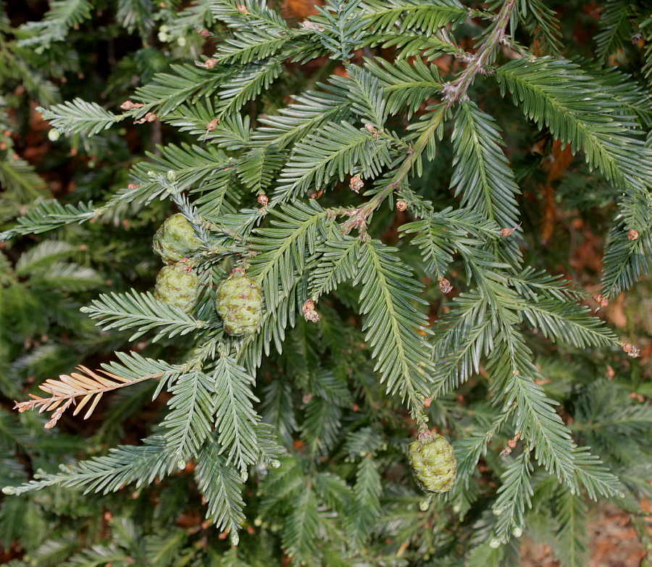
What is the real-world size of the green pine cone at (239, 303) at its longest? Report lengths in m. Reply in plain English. Around 0.024 m, longest side.
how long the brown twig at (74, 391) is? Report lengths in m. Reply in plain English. Probably 0.057 m.
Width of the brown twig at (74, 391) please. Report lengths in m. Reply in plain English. I'd put it at 0.018 m.
